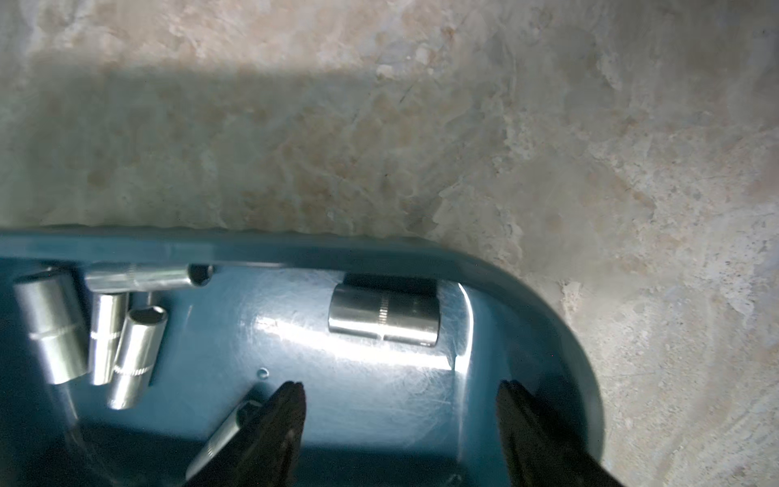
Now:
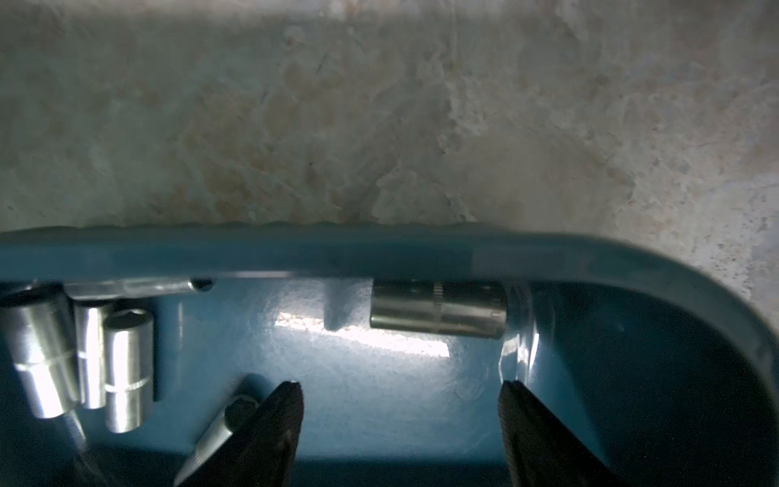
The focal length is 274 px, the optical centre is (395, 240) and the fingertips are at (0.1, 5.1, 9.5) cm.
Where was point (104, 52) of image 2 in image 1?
[228, 76]
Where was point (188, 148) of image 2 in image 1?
[284, 157]
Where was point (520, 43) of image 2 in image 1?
[566, 88]
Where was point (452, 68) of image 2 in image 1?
[511, 105]
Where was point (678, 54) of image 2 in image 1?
[693, 104]
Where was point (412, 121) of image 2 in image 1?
[473, 145]
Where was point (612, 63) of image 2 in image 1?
[640, 108]
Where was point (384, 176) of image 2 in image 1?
[447, 189]
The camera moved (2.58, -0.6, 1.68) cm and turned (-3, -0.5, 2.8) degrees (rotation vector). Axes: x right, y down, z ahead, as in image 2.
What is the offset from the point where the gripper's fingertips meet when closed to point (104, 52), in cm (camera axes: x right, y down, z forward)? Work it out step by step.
Same point in image 1: (228, 76)
Lens distortion: small
Without the rotation = (228, 76) rotated by (3, 0.5, -2.8) degrees = (217, 66)
Shift in x = 217 − 104 = 113 px
Pixels from centre = 217 − 395 = -178 px
Depth = (focal length × move right − pixels from centre × move ahead) / shift = (274 × 2.58 − (-178) × 1.68) / 113 = (706.92 − (-299.04)) / 113 = 1005.96 / 113 = 8.9 cm
Right of the camera ≈ -9.5 cm
Down from the camera ≈ -5.7 cm
From the fingertips = (right, down, depth) − fingertips = (-9.5, -5.7, 8.9) − (0.1, 5.1, 9.5) = (-9.6, -10.8, -0.6) cm
Between the fingers? no
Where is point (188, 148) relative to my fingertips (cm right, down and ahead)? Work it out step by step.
Same point in image 1: (284, 157)
Lens distortion: small
Without the rotation = (284, 157) rotated by (3, 0.5, -2.8) degrees = (281, 147)
Shift in x = 281 − 188 = 93 px
Pixels from centre = 281 − 395 = -114 px
Depth = (focal length × move right − pixels from centre × move ahead) / shift = (274 × 2.58 − (-114) × 1.68) / 93 = (706.92 − (-191.52)) / 93 = 898.44 / 93 = 9.7 cm
Right of the camera ≈ -7.4 cm
Down from the camera ≈ -3.0 cm
From the fingertips = (right, down, depth) − fingertips = (-7.4, -3.0, 9.7) − (0.1, 5.1, 9.5) = (-7.5, -8.1, 0.2) cm
Between the fingers? no
